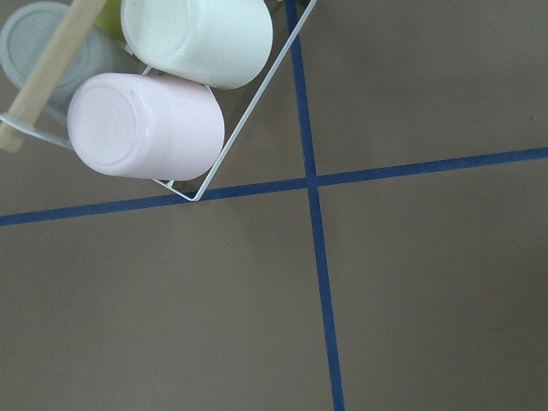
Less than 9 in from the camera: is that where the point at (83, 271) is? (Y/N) N
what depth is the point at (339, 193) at around 14.7 in
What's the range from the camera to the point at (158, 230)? around 15.1 in
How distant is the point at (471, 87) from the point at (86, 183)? around 14.8 in
